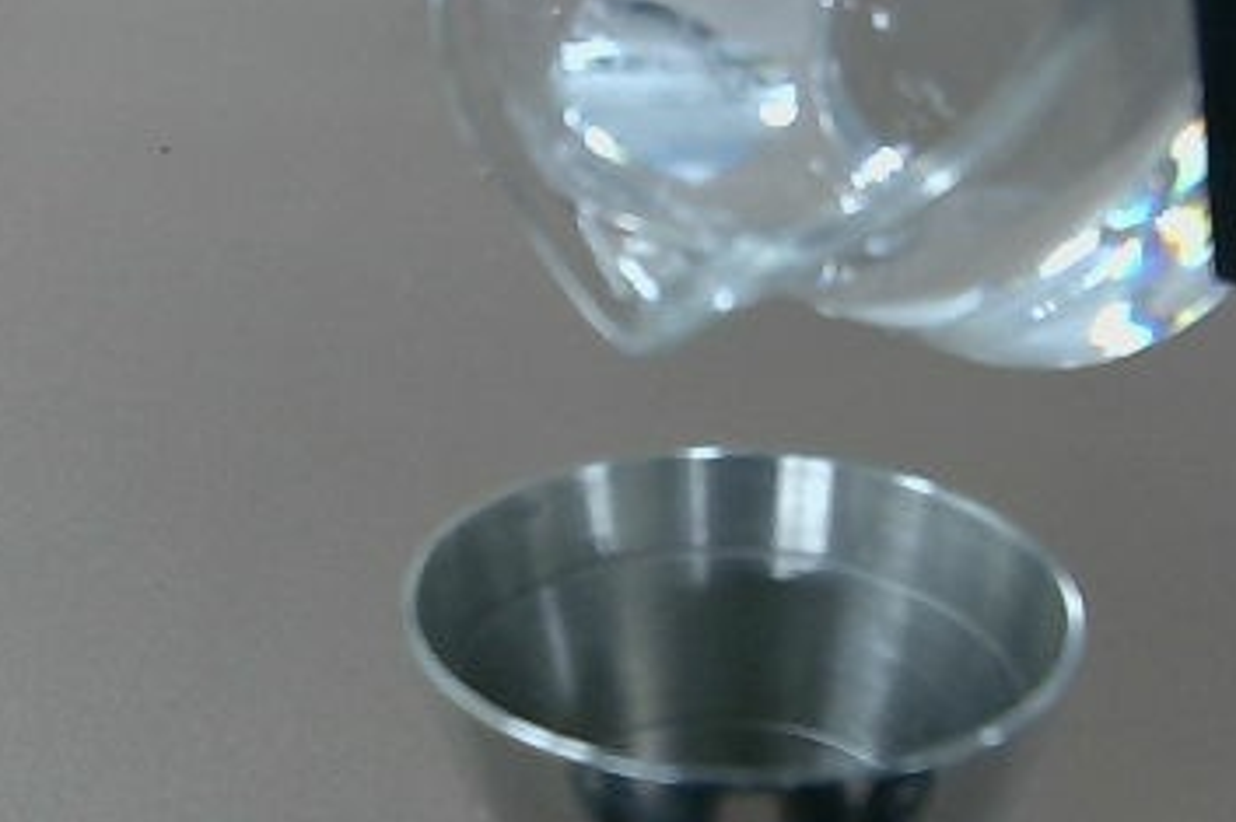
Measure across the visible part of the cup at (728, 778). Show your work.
Actual size ≈ 3.5 cm
Endpoints: (470, 778), (1010, 778)
Size in pixels = 1010 - 470 = 540 px
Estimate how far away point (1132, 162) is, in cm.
11.4
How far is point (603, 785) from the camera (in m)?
0.10
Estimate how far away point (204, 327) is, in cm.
40.5
